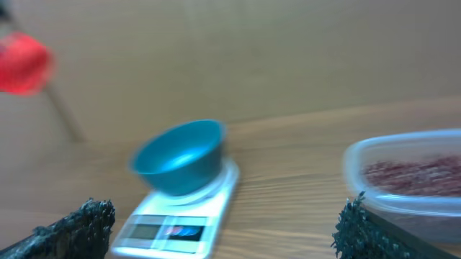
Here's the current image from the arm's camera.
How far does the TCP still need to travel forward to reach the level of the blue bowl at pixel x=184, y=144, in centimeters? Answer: 35.0 centimeters
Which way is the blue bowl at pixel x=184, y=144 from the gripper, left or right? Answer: left
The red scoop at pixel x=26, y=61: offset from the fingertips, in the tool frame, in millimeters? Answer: left: 224 millimeters, up: 32 millimeters, forward: 189 millimeters
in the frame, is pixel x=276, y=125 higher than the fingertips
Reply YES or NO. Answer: YES
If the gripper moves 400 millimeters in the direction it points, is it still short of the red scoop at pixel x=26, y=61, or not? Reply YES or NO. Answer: NO
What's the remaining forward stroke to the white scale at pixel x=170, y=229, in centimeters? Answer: 17.8 centimeters
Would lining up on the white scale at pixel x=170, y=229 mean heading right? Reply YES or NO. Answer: NO
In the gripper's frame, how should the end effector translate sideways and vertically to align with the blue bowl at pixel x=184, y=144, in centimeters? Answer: left: 9.2 centimeters, down: 15.9 centimeters
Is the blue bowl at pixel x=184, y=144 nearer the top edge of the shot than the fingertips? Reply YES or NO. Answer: YES
